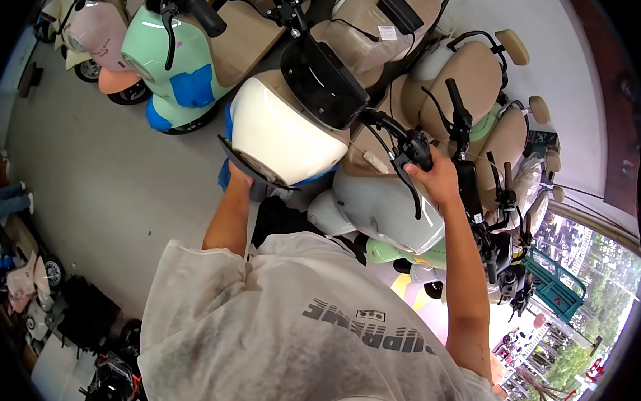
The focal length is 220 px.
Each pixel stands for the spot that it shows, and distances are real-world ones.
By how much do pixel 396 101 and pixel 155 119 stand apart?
1222mm

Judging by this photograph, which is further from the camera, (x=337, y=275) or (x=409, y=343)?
(x=337, y=275)

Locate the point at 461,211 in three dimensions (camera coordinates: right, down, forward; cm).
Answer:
(28.0, 2.1, 37.6)

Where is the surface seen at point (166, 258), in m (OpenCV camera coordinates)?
(-0.238, 0.090, 0.272)

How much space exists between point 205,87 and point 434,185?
2.400 ft

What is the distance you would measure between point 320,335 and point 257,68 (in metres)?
1.217

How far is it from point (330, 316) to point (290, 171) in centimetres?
39.5

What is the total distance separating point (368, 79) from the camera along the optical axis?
89.8 cm

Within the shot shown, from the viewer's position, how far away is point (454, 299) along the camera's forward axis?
0.336 m

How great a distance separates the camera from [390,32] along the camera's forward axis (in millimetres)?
610

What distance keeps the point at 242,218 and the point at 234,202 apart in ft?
0.148

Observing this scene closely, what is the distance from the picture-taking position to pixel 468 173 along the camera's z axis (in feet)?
1.767

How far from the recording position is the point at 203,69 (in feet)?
1.686

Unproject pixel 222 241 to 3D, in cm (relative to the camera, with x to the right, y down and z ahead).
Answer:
(-18.5, 7.8, 38.7)

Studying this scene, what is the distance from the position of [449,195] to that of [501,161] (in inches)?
32.03

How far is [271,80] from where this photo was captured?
1.450 feet

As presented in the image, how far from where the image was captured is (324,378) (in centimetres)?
16.2

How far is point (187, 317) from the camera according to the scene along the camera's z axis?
19.1 centimetres

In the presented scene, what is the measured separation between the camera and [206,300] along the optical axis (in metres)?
0.232
